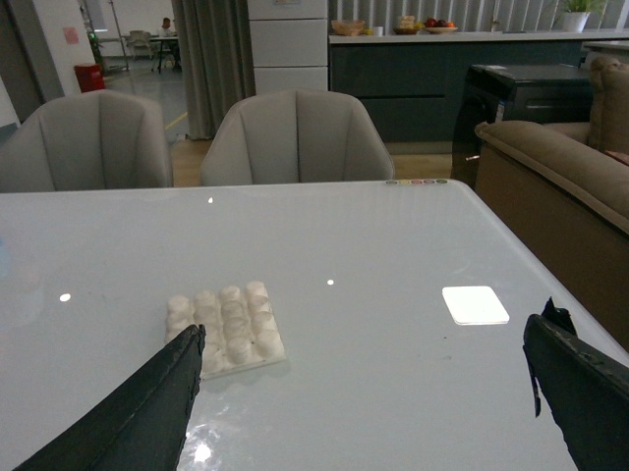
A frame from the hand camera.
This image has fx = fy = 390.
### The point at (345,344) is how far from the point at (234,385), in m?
0.133 metres.

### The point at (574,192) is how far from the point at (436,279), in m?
0.842 metres.

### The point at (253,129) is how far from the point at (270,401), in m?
0.765 metres.

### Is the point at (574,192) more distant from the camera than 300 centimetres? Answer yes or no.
No.

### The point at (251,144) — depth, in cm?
100.4 centimetres.

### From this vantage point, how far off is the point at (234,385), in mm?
408 millimetres.

